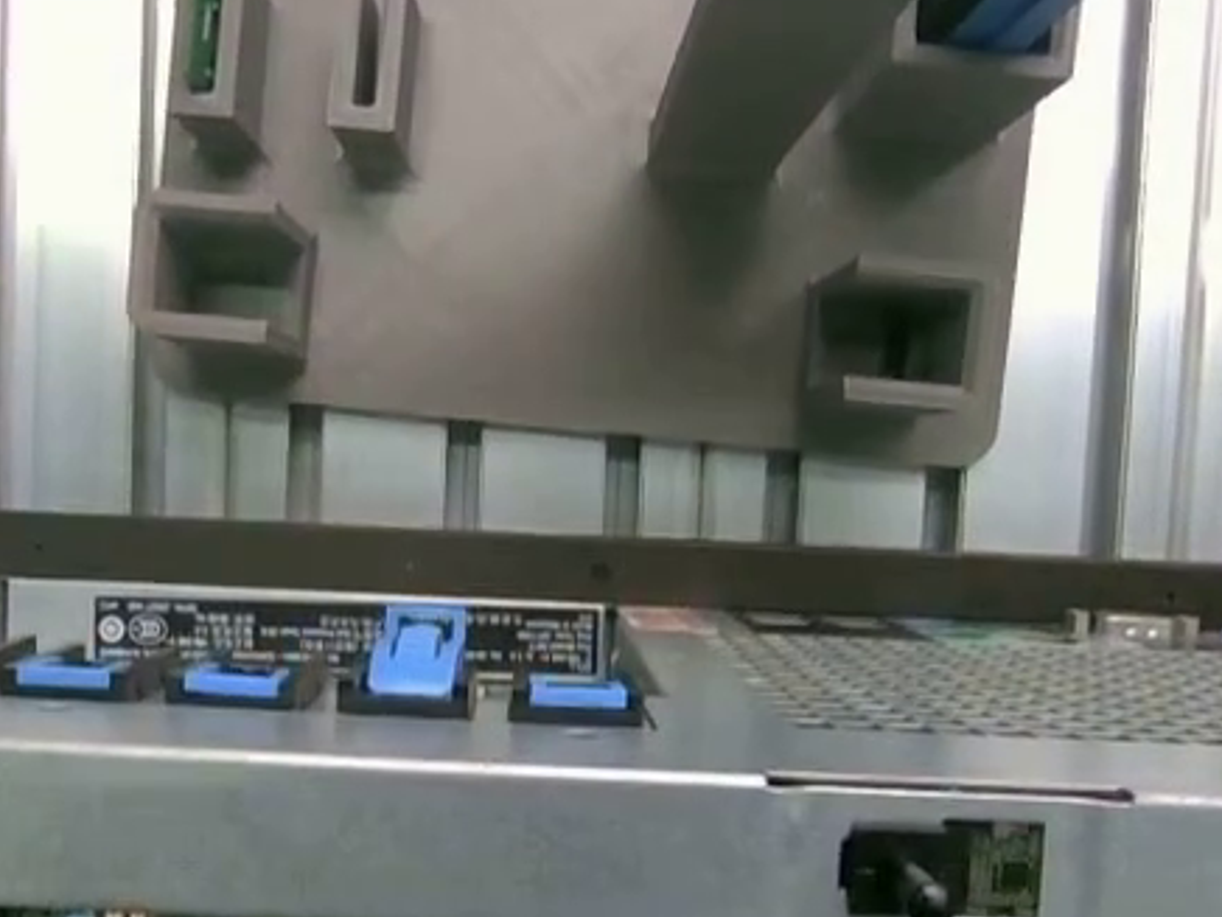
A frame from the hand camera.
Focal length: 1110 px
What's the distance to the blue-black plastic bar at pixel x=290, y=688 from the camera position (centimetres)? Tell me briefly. The distance from the camera to the blue-black plastic bar at pixel x=290, y=688 is 13.1cm.
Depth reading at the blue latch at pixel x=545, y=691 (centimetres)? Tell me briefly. The blue latch at pixel x=545, y=691 sits 13.0cm from the camera.
